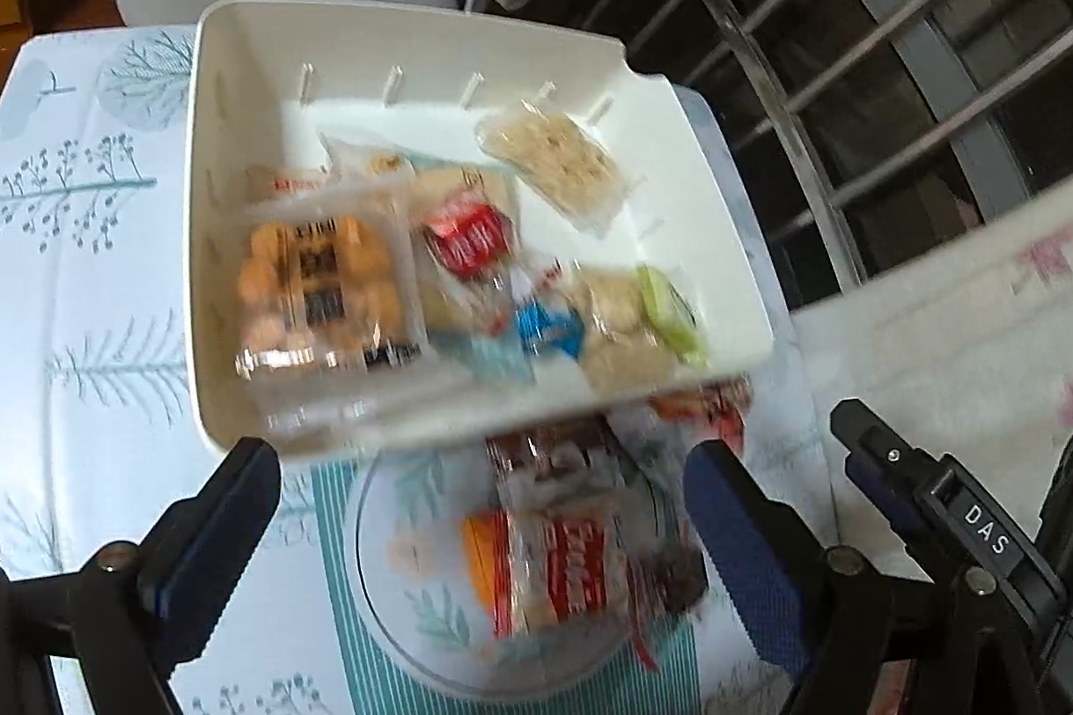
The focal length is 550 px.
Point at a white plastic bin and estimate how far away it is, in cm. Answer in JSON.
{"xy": [251, 99], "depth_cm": 31.1}
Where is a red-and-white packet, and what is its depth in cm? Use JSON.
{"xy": [559, 565], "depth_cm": 25.6}
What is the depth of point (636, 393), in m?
0.26
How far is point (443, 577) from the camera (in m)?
0.27
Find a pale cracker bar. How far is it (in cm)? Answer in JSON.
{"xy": [559, 160], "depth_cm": 37.1}
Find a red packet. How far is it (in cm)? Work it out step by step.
Position in the image: (471, 239)
Opposite edges: (442, 205), (495, 266)
Apparent size = √((495 - 442)² + (266 - 205)²) = 81 px
Actual size ≈ 4.4 cm
Distance = focal length × actual size / apparent size = 550 × 4.4 / 81 = 29.9 cm
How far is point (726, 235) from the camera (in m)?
0.33
